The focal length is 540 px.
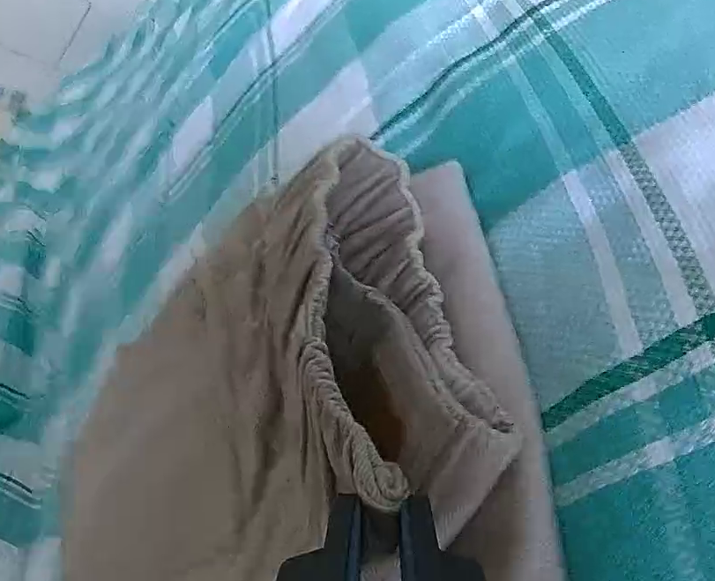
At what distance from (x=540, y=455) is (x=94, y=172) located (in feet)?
3.039

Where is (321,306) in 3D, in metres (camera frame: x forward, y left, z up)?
(0.162, 0.011, -0.005)

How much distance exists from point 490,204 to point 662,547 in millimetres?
132

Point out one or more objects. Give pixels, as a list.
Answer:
- pants [195, 435]

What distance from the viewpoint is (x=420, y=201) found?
0.692 ft

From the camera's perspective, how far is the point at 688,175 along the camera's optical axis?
0.448ft

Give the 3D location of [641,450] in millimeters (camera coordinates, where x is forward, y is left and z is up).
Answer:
(117, -70, -37)

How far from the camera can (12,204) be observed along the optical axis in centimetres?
99.8

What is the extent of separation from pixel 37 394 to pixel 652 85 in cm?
88.5

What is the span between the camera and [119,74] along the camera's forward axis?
112.9 cm

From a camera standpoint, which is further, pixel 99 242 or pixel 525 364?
pixel 99 242

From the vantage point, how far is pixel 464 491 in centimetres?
13.1

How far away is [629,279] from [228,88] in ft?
1.391

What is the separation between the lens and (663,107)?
151 millimetres

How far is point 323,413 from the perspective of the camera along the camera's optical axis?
0.143 m

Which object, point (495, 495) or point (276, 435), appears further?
point (276, 435)

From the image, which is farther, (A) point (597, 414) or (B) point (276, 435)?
(B) point (276, 435)

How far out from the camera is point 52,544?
48.4 centimetres
